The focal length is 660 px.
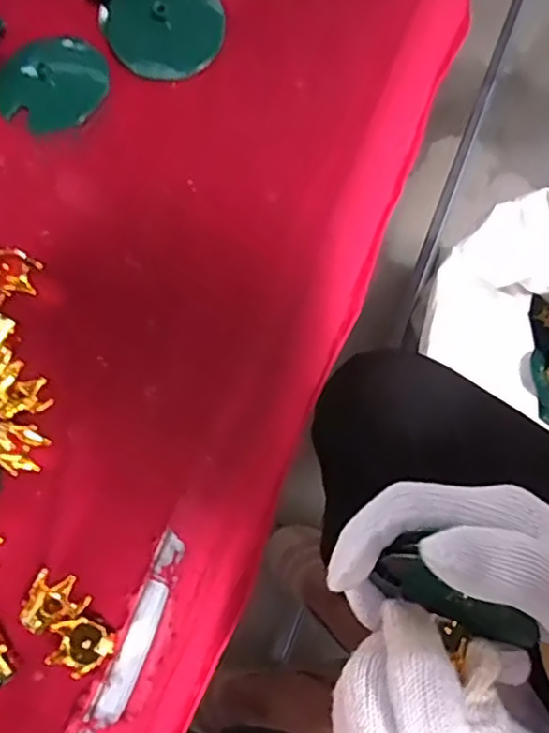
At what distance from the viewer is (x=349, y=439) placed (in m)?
0.530

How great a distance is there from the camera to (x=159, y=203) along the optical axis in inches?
17.57

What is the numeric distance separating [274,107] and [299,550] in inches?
21.98

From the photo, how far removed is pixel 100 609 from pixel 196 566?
5.4 centimetres

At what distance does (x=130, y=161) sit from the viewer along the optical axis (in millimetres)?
460

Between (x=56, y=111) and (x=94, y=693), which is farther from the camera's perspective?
(x=56, y=111)

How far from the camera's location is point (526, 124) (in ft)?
4.371

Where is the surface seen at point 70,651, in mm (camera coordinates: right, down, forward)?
(-104, 149, 339)

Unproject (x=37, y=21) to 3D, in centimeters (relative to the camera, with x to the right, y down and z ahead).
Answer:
(-15.5, -22.8, 50.3)

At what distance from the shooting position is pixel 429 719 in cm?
20.8

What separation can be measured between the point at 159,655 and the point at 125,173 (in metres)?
0.299

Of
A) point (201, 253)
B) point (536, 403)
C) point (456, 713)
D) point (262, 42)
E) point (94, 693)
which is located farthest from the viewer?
point (536, 403)

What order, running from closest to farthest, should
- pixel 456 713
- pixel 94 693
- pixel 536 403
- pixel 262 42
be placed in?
pixel 456 713 < pixel 94 693 < pixel 262 42 < pixel 536 403

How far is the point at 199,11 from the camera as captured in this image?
0.490 meters

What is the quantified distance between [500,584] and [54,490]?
26.0 cm

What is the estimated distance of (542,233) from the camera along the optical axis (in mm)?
747

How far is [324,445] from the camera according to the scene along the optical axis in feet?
1.783

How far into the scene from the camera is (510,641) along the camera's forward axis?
276 millimetres

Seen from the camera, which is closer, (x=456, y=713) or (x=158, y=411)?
(x=456, y=713)

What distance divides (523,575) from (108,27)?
456mm

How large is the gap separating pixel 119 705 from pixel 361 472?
0.276m

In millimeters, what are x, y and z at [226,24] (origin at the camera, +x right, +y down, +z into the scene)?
(-29, -229, 490)

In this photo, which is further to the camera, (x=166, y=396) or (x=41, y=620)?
(x=166, y=396)
